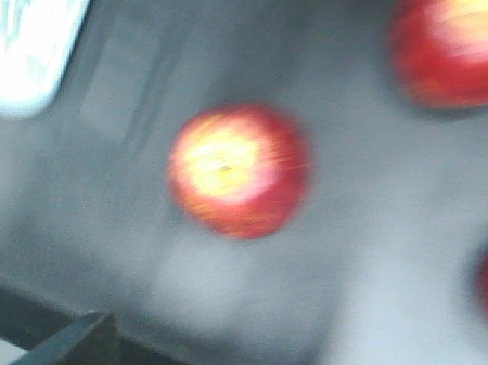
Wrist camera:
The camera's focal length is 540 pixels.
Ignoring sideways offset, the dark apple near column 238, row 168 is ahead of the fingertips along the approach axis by 0.147 m.
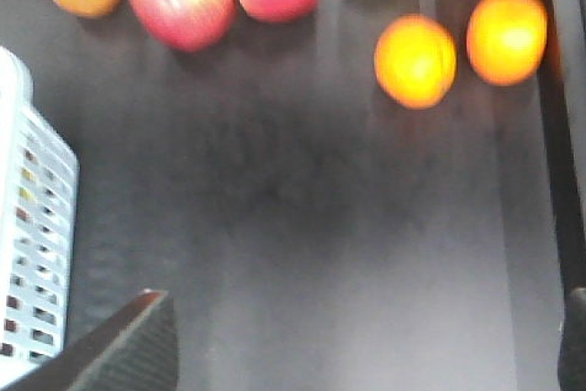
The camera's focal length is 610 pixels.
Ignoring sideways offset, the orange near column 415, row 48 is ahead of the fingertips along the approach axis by 0.441 m.
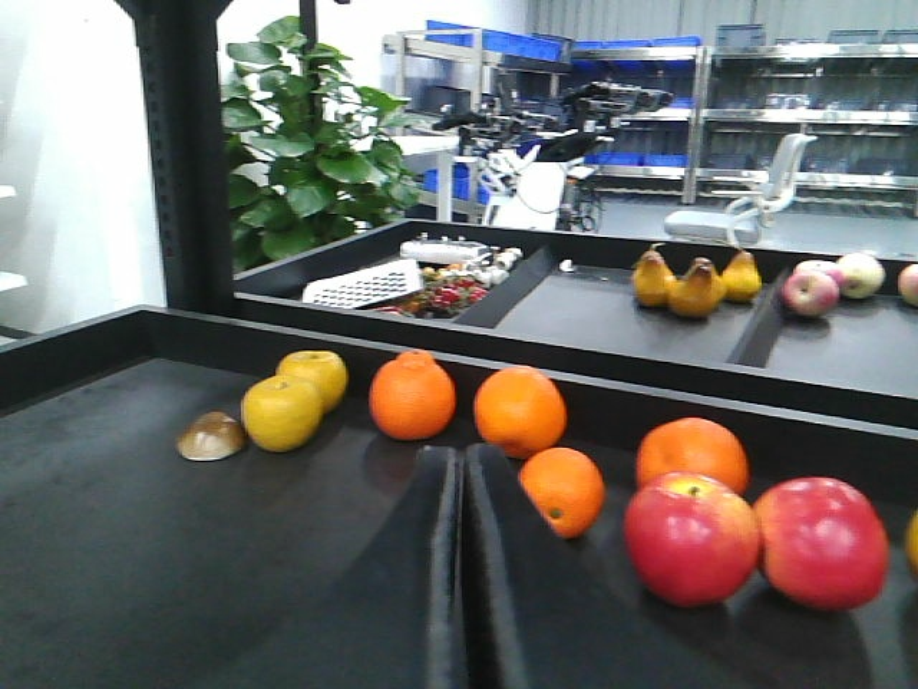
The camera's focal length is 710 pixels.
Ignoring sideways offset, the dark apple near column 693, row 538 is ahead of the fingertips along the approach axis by 0.303 m.
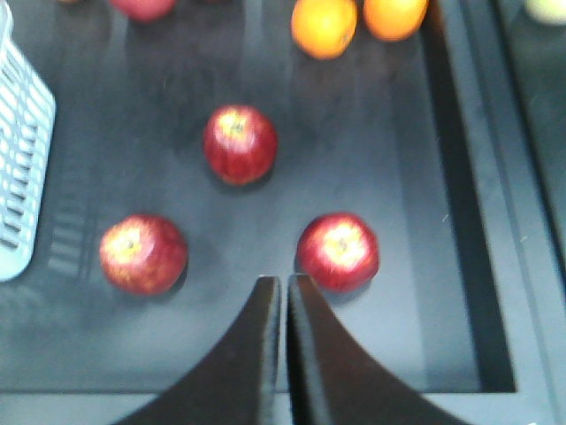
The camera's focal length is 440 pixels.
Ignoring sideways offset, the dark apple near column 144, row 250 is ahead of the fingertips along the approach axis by 0.229 m.
